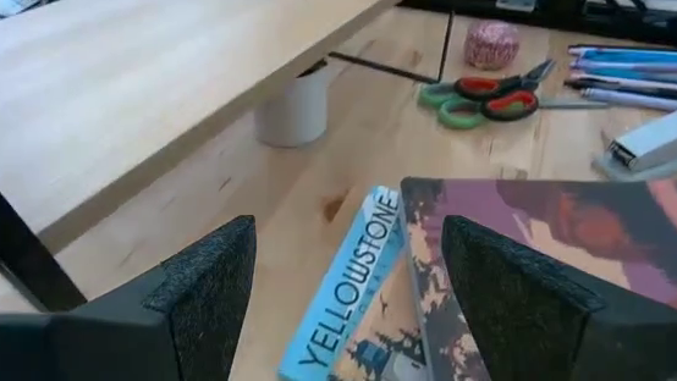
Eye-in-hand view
To close the horizontal gap between the book at pixel column 620, row 228 and the gripper by moving only the gripper, should it be shifted left or right? right
Because of the book at pixel column 620, row 228, which side of the frame is the safe lane, left or right? left
Suppose the photo is turned upside down. Does the stapler at pixel column 660, row 149 end up nearer the bottom than the book at pixel column 620, row 228? yes
